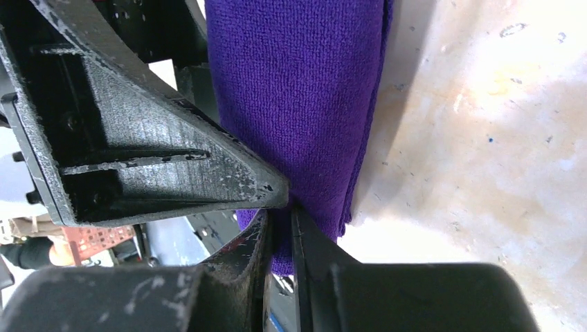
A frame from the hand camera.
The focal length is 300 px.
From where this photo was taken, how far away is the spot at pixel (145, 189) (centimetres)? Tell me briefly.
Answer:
12.0 cm, roughly.
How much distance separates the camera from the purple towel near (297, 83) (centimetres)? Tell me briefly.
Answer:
Looks like 10.6 cm.
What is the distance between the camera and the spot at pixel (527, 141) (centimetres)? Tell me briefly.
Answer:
Looks like 10.0 cm.
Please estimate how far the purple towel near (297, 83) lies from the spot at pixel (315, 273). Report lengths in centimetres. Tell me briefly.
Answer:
Roughly 6.6 cm.
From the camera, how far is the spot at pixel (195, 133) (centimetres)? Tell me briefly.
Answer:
It's 10.5 cm away.
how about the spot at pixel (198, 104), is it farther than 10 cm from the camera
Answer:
Yes.
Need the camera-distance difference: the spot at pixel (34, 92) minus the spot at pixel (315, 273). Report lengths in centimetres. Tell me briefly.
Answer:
Estimated 2.4 cm.
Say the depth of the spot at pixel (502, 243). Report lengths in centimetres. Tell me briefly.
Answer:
Looks like 11.5 cm.
